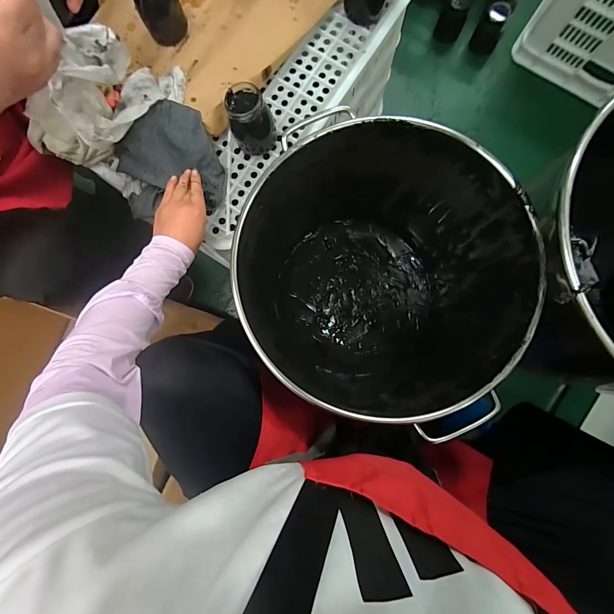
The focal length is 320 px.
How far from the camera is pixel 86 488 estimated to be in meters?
0.19

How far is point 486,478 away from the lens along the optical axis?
486 millimetres

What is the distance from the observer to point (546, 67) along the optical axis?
2.739ft

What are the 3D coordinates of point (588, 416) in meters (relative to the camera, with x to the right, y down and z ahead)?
(0.683, 0.266, 0.798)

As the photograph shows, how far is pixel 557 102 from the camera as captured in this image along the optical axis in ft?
2.88

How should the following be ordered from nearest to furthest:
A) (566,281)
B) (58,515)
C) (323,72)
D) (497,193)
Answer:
(58,515) < (566,281) < (497,193) < (323,72)

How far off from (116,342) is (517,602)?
404mm

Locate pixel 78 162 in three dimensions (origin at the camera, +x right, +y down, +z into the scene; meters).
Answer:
(-0.376, -0.239, 0.529)

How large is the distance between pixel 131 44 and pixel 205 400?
61.2 cm

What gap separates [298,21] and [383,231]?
444mm

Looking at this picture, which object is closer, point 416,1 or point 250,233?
point 250,233

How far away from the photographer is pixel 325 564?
193mm

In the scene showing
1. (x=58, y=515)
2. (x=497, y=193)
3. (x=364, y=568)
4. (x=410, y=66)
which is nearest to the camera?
(x=58, y=515)

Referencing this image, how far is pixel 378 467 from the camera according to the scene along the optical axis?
0.30 m

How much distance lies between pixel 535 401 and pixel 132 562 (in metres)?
0.98

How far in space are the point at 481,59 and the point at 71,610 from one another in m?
1.20

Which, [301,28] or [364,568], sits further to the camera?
[301,28]

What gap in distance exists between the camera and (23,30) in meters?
0.28

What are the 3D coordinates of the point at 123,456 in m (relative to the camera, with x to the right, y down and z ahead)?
(-0.136, 0.111, 0.240)

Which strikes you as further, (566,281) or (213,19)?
(213,19)

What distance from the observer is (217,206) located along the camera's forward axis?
530mm

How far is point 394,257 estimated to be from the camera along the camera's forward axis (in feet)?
2.66

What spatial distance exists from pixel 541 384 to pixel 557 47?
819 millimetres
